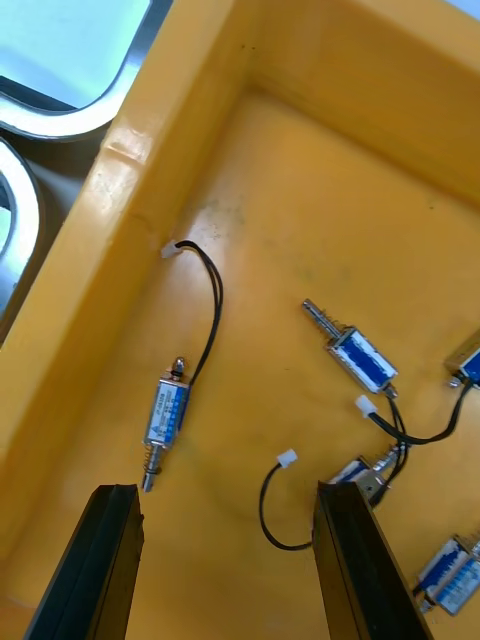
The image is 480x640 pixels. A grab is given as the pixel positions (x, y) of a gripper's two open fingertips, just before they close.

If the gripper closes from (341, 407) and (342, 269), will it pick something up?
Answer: No

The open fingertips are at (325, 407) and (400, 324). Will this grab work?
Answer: No

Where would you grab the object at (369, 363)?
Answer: [[274, 340], [420, 345]]

